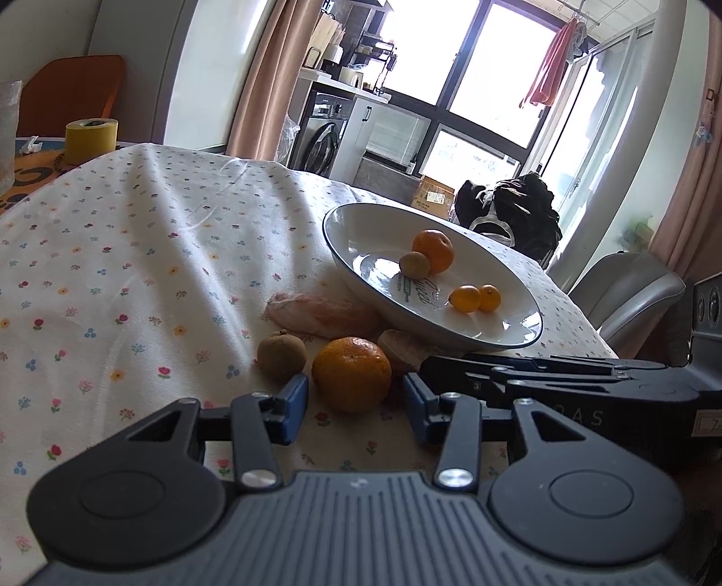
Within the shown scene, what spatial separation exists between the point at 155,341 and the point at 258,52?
44.89 inches

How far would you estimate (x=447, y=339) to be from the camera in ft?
0.650

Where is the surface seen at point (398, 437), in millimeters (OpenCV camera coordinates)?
(22, 72, 167)

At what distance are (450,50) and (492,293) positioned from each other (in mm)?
2835

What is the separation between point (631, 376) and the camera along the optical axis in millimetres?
138

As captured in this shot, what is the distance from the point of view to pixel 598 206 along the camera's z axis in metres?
1.023

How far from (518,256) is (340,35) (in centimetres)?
250.3

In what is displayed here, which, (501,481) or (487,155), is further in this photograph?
(487,155)

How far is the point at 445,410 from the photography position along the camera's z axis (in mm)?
99

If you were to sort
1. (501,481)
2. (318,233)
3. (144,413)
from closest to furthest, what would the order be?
(501,481)
(144,413)
(318,233)

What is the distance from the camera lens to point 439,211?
2388 mm

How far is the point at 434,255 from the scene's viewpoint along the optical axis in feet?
1.007

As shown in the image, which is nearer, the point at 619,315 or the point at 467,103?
the point at 619,315

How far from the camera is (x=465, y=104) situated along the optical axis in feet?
7.542

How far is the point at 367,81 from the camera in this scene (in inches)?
88.25

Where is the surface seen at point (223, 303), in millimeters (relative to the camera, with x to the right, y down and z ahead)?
(-83, 1, 197)

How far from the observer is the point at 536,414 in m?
0.082

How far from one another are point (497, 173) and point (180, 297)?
9.439 ft

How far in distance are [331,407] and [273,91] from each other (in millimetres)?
1209

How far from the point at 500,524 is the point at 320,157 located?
1993mm

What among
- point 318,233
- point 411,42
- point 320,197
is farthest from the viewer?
point 411,42

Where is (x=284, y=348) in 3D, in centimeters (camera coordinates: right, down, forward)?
(-3.5, 2.3, 16.0)

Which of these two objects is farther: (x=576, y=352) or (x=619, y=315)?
(x=619, y=315)
